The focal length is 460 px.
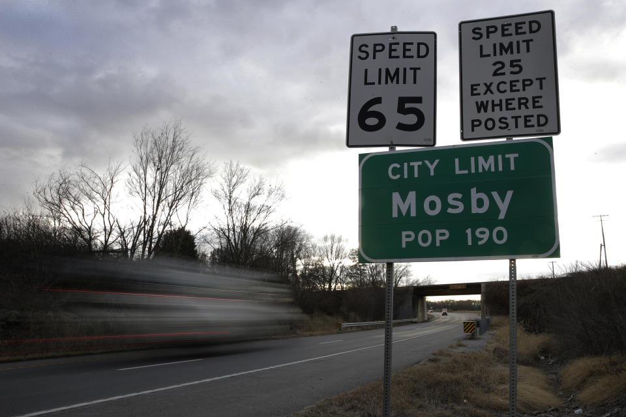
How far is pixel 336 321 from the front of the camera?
135ft

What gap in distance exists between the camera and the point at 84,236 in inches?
907

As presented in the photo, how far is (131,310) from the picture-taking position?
12906 mm

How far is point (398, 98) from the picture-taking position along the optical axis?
3646 millimetres

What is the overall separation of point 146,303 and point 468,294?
57.2 metres

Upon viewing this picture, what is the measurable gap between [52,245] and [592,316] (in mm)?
20364

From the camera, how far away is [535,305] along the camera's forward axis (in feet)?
88.6

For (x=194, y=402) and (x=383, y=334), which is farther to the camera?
(x=383, y=334)

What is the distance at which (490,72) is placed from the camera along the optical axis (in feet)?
11.7

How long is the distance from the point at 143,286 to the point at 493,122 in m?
11.9

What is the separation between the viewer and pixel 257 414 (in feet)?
22.8

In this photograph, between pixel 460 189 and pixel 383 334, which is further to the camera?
pixel 383 334

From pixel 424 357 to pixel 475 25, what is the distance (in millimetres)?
13660

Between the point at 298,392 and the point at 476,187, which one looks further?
the point at 298,392

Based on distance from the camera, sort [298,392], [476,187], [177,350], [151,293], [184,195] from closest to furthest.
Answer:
1. [476,187]
2. [298,392]
3. [151,293]
4. [177,350]
5. [184,195]

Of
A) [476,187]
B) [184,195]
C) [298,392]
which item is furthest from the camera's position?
[184,195]

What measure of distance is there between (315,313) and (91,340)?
29.6m

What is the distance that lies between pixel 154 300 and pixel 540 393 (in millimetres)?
10050

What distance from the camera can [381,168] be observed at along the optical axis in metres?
3.58

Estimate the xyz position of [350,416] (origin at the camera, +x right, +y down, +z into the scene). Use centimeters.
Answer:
(53, 292, 645)

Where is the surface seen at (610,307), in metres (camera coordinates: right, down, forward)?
(7.53, 2.52, 11.63)

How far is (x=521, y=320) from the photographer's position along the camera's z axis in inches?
1114

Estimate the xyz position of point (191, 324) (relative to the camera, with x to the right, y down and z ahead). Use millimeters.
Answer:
(-3798, 3635, 14328)
